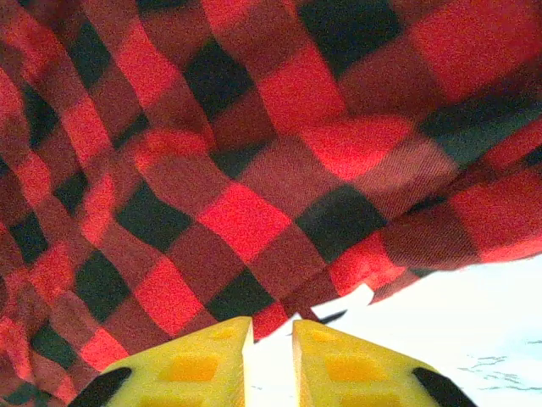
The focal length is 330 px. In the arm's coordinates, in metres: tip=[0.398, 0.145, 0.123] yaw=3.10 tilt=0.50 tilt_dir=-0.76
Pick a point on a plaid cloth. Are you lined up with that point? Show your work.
Plaid cloth: at (215, 160)
Spot straight below the gripper: (338, 259)
Offset right in the image ≈ -0.057 m
Offset up in the image ≈ 0.051 m
Image right, in the arm's axes = (cos(yaw), sin(yaw)) = (cos(3.10), sin(3.10)) = (-0.999, 0.042)
Image up, in the arm's axes = (-sin(yaw), cos(yaw)) = (-0.042, -0.999)
Move = offset right * image right + offset up * image up = -0.057 * (-0.999, 0.042) + 0.051 * (-0.042, -0.999) = (0.055, -0.053) m
New position = tip + move = (0.398, 0.145) + (0.055, -0.053) = (0.453, 0.092) m
Distance to move = sqrt(0.055^2 + (-0.053)^2) = 0.076 m
Lined up (within 0.02 m)? 0.076 >= 0.02, so no
